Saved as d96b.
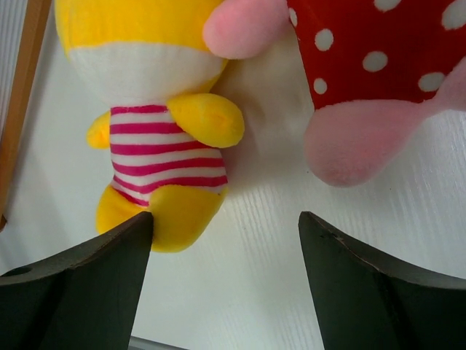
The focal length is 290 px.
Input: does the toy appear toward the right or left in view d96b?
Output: left
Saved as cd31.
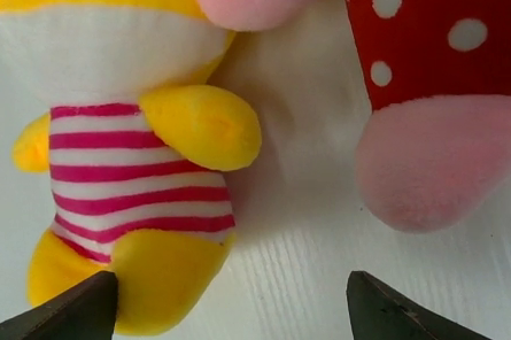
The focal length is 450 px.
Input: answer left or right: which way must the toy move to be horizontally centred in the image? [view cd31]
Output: right
